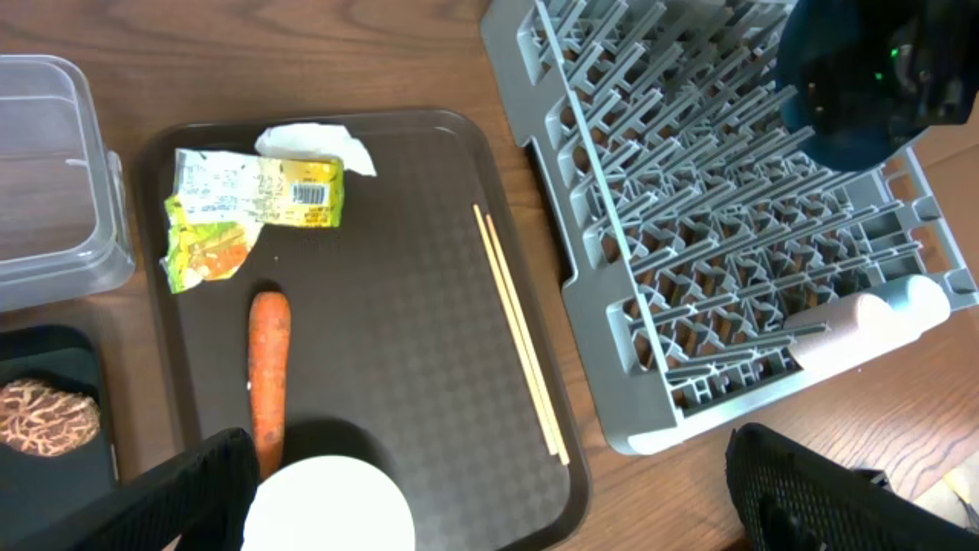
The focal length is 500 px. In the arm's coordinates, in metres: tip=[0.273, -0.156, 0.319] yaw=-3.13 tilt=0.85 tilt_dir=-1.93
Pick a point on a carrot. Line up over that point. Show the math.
Carrot: pixel (269, 320)
Spot straight below the gripper: (331, 441)
Offset right in the picture ≈ -0.055 m
Offset up in the picture ≈ 0.085 m
Picture right, in the arm's axes = (cos(yaw), sin(yaw)) = (cos(-3.13), sin(-3.13)) = (-1.000, -0.012)
Picture up, in the arm's axes = (-sin(yaw), cos(yaw)) = (0.012, -1.000)
Move = offset right × picture right + offset up × picture up = -0.055 × (-1.000, -0.012) + 0.085 × (0.012, -1.000) = (0.056, -0.084) m
Goal = tip + move = (0.273, -0.156) + (0.056, -0.084) = (0.329, -0.240) m
Distance to move = √(0.056² + (-0.084)²) = 0.101 m
Lined up before the move (within 0.02 m)? 0.101 ≥ 0.02, so no
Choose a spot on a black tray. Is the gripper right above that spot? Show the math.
Black tray: pixel (409, 397)
Spot straight below the gripper: (331, 441)
Offset right in the picture ≈ 0.058 m
Offset up in the picture ≈ 0.035 m
Picture right, in the arm's axes = (cos(yaw), sin(yaw)) = (cos(-3.13), sin(-3.13)) = (-1.000, -0.012)
Picture up, in the arm's axes = (-sin(yaw), cos(yaw)) = (0.012, -1.000)
Move = offset right × picture right + offset up × picture up = 0.058 × (-1.000, -0.012) + 0.035 × (0.012, -1.000) = (-0.058, -0.036) m
Goal = tip + move = (0.273, -0.156) + (-0.058, -0.036) = (0.215, -0.192) m
Distance to move = √((-0.058)² + (-0.036)²) = 0.068 m
Lined up (within 0.02 m)? 0.068 ≥ 0.02, so no
